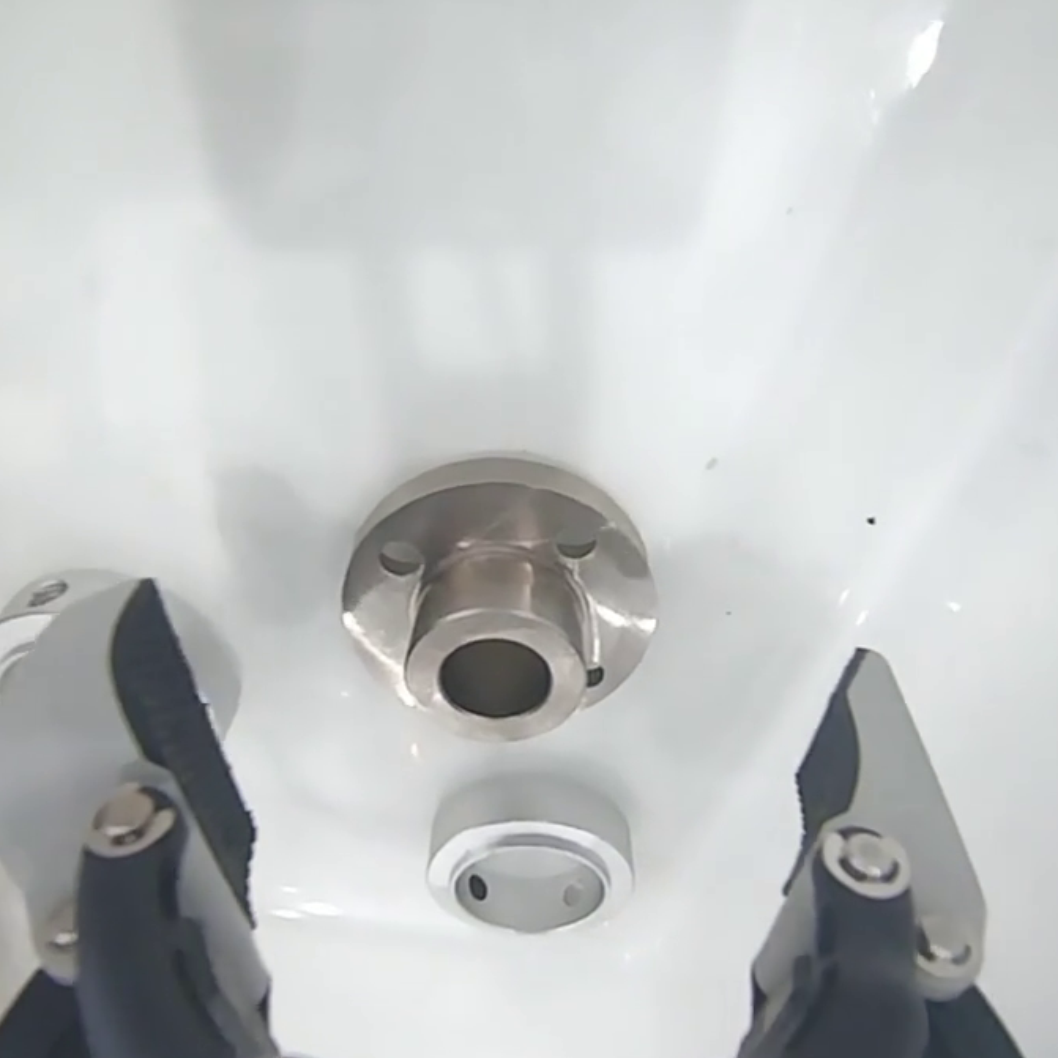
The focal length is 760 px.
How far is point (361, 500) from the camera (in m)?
0.132
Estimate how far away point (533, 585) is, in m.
0.119
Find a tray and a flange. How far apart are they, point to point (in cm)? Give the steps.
Tray: at (462, 114), depth ≈ 9.6 cm
Flange: at (500, 588), depth ≈ 11.8 cm
Difference in the image plane ≈ 6.1 cm
Depth difference = 11.8 - 9.6 = 2.2 cm
Straight-line distance = √(difference in the image plane² + depth difference²) = √(6.1² + 2.2²) = 6.5 cm
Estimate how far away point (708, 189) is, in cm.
10.0
